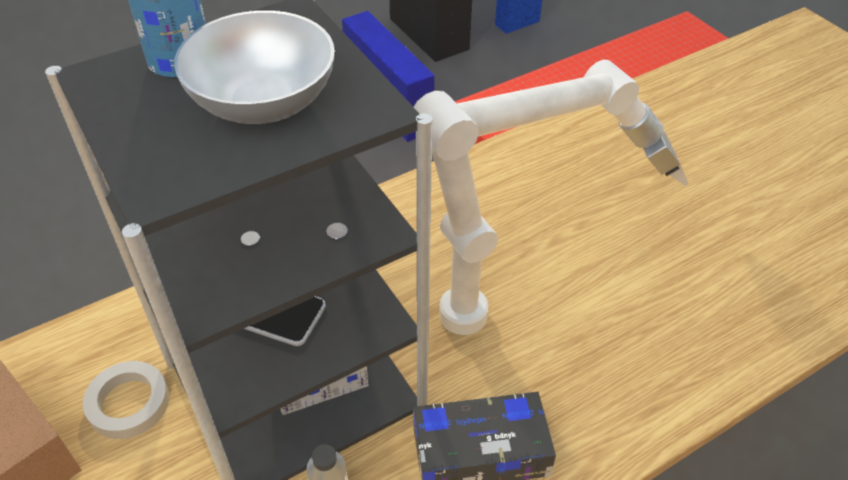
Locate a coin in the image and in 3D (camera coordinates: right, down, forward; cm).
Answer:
[337,231], at (-9.8, -1.0, 91.3)

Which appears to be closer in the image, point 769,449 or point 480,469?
point 480,469

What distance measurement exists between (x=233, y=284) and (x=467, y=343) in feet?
1.600

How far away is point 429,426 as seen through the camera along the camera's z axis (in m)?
1.087

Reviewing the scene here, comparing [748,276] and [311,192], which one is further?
[748,276]

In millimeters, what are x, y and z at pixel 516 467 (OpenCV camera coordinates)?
(122, 301, 1070)

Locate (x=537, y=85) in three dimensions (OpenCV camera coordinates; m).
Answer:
(0.298, -0.406, 2.125)

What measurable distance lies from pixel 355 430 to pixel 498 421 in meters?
0.204

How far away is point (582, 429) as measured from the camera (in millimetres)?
1154

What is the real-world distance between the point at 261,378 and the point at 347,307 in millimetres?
147

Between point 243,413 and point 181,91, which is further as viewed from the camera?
point 243,413

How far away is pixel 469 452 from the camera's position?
1.062 meters

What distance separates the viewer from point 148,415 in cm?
113.9

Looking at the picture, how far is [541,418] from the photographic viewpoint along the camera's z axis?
1096 mm

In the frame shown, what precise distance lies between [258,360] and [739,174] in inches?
38.63

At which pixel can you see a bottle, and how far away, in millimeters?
(326, 464), 998 millimeters

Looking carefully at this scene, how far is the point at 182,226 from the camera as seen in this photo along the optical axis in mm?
920

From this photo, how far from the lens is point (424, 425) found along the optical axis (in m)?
1.088

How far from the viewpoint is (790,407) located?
2.100m
